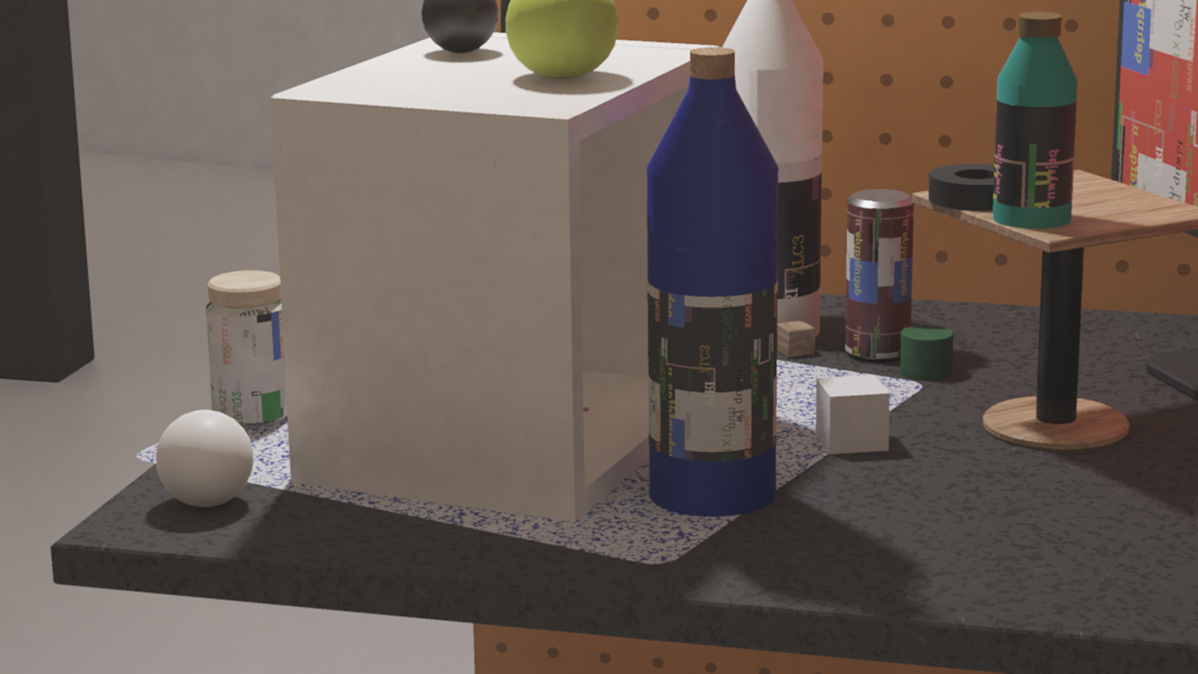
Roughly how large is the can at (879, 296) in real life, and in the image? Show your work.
True size ≈ 14.0 cm
Edges: (878, 362), (881, 189)
Size in the image = √((881 − 878)² + (362 − 189)²) = 173 px
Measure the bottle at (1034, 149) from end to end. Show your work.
True size ≈ 15.0 cm
Edges: (1031, 228), (1040, 12)
Size in the image = √((1040 − 1031)² + (228 − 12)²) = 216 px
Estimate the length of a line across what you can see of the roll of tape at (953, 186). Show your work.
True size ≈ 4.8 cm
Edges: (928, 186), (993, 186)
Size in the image = 993 − 928 = 65 px
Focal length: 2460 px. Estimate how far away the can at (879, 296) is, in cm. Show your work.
Distance from the camera = focal length × true size ÷ size in the image = 2460 × 14.0 ÷ 173 = 199.1 cm
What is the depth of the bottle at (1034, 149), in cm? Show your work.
Distance from the camera = focal length × true size ÷ size in the image = 2460 × 15.0 ÷ 216 = 170.8 cm
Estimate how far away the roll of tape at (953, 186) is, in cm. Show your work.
Distance from the camera = focal length × true size ÷ size in the image = 2460 × 4.8 ÷ 65 = 181.7 cm
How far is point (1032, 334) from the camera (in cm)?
206.3
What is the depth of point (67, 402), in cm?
389.2
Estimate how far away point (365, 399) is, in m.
1.697
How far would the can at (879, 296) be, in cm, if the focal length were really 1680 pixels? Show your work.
Distance from the camera = focal length × true size ÷ size in the image = 1680 × 14.0 ÷ 173 = 136.0 cm
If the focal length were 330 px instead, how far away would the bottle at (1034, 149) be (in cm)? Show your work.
Distance from the camera = focal length × true size ÷ size in the image = 330 × 15.0 ÷ 216 = 22.9 cm
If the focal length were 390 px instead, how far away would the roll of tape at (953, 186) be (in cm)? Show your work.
Distance from the camera = focal length × true size ÷ size in the image = 390 × 4.8 ÷ 65 = 28.8 cm
